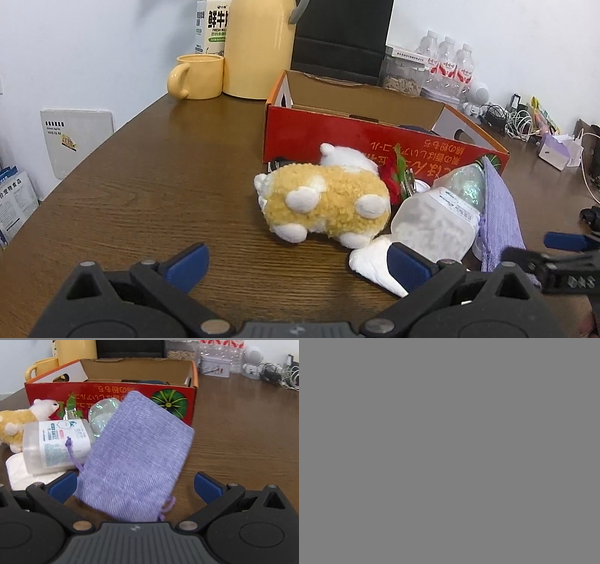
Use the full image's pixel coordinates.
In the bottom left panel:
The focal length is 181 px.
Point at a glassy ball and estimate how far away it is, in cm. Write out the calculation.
Location: (102, 412)
Edge pixels: (91, 427), (110, 398)
Span in the image = √((110 - 91)² + (427 - 398)²) = 35 px
Physical span ≈ 4.3 cm
Depth = focal length × physical span / span in the image = 181 × 4.3 / 35 = 22.2 cm
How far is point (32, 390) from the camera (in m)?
0.311
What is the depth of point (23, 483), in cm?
17.0
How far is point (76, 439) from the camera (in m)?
0.186
